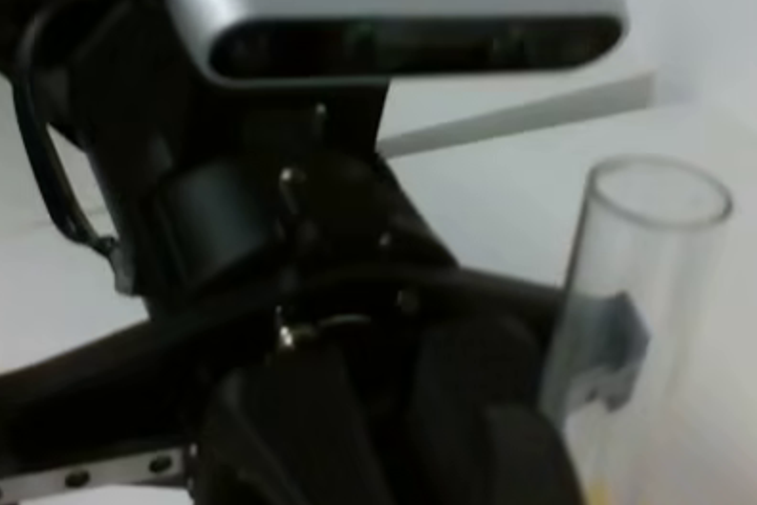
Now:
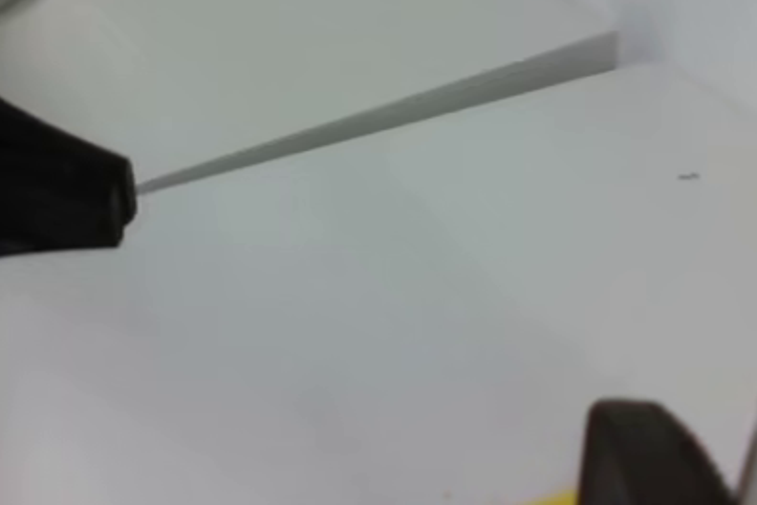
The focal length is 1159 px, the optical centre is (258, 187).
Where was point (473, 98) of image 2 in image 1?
[509, 126]
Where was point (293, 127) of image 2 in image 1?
hidden
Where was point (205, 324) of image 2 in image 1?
hidden
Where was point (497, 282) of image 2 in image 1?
hidden
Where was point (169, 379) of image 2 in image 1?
hidden
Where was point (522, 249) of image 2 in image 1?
[559, 267]
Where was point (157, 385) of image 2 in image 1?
hidden
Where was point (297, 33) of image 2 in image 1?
hidden
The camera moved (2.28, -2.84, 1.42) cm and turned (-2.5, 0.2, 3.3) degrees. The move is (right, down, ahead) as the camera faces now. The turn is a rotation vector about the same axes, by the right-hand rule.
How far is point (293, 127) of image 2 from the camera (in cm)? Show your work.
In image 1: hidden, so can't triangulate
Depth ≈ 81.9 cm
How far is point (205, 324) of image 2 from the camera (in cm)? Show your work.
In image 1: hidden, so can't triangulate
Depth ≈ 63.7 cm
